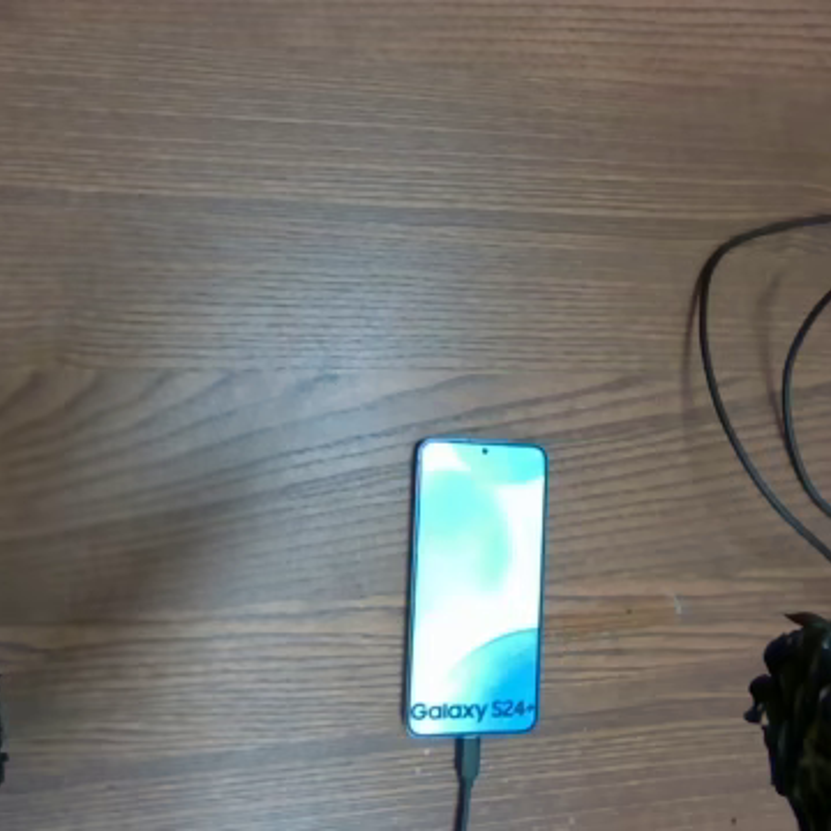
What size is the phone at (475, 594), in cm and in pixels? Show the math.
True span ~ 15.7 cm
Opposite edges: (470, 735), (482, 442)
Span in pixels = sqrt((482 - 470)**2 + (735 - 442)**2) = 293 px
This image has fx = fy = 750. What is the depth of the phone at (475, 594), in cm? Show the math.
Distance = focal length * true span / span in pixels = 750 * 15.7 / 293 = 40.2 cm
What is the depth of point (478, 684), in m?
0.40
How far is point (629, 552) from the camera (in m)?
0.44
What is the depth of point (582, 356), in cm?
43.4
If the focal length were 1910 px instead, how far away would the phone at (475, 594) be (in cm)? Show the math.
Distance = focal length * true span / span in pixels = 1910 * 15.7 / 293 = 102.3 cm
